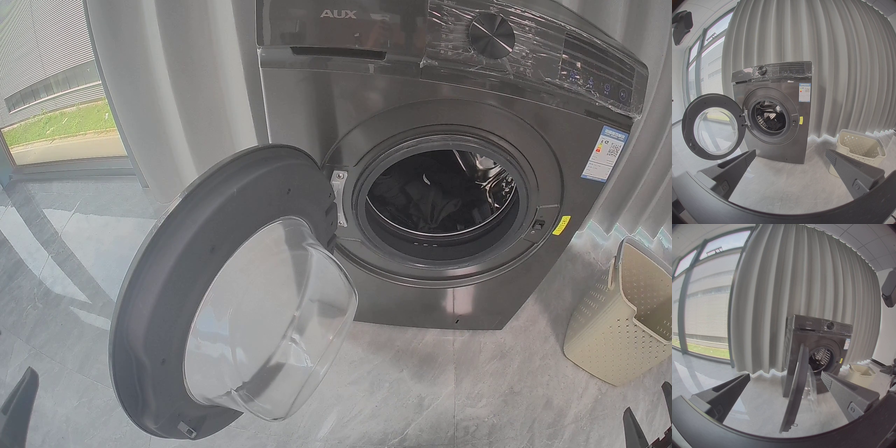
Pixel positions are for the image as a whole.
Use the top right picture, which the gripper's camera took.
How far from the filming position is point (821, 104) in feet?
2.757

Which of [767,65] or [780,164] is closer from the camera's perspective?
[767,65]

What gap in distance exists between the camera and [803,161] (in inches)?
23.45

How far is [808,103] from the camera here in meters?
0.430

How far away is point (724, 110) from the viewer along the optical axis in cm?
42.2

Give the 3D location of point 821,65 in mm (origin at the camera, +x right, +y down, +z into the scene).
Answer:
(407, -531, 711)

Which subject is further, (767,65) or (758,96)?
(758,96)

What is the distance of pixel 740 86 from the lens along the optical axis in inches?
19.92

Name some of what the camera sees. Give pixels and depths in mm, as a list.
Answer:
- clothes (772, 120): 759 mm

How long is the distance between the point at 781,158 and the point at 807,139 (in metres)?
0.323

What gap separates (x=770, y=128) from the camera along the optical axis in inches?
27.42

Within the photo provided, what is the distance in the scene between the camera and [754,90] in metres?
0.492

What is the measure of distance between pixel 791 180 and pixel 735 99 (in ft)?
2.631

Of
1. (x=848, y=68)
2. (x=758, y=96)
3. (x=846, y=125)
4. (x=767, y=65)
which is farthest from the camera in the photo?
(x=846, y=125)

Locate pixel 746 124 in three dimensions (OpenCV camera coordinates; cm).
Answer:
(-31.5, 10.5, 61.0)

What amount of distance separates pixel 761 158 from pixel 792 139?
458mm

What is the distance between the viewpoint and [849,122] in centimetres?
78.8

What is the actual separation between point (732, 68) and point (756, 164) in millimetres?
1213
